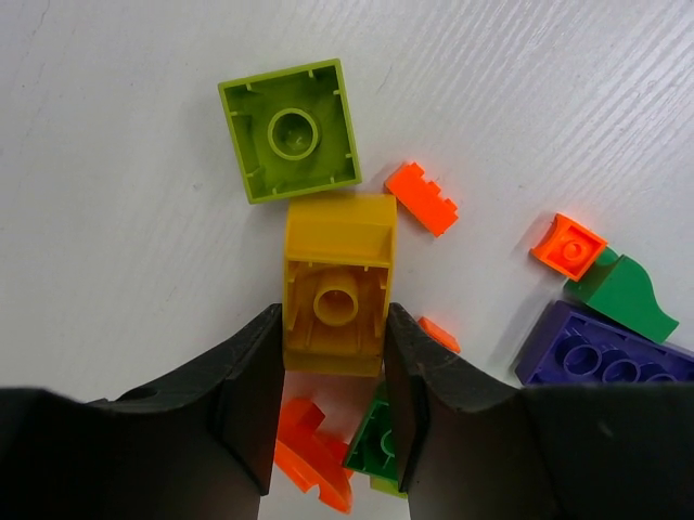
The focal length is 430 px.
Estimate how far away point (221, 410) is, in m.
0.073
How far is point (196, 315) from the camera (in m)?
0.153
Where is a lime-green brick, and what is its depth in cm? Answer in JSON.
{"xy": [287, 116], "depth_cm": 11.3}
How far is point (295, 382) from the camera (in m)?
0.158
